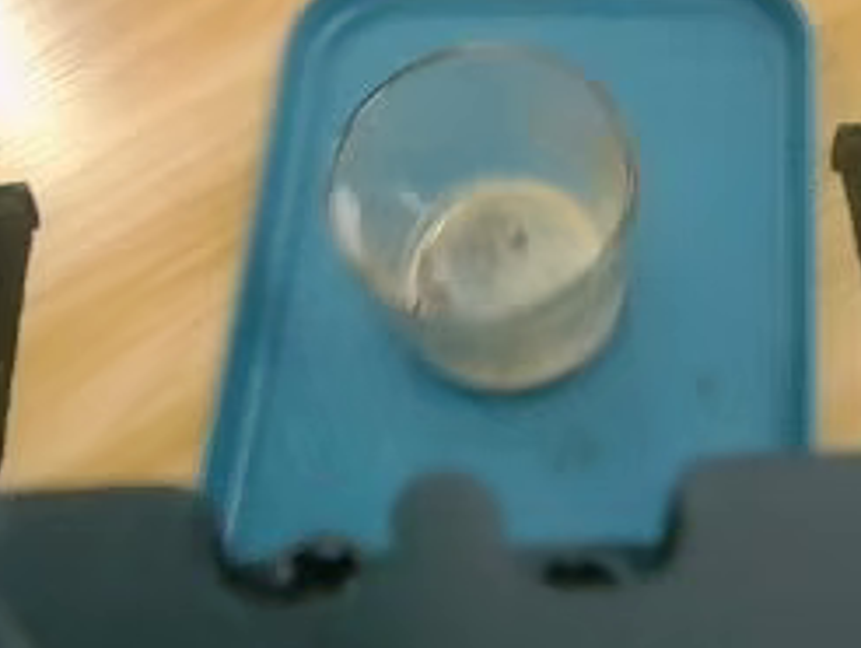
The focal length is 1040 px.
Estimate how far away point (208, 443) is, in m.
0.302
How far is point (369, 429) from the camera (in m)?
0.305
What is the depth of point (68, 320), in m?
0.334
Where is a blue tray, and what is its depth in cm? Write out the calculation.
Position in the image: (334, 418)
Edge pixels: (247, 262), (810, 254)
Size in pixels = √((810 - 247)² + (262 - 254)²) = 563 px
True size ≈ 16.9 cm
Distance from the camera = focal length · true size / size in pixels = 1040 · 16.9 / 563 = 31.2 cm
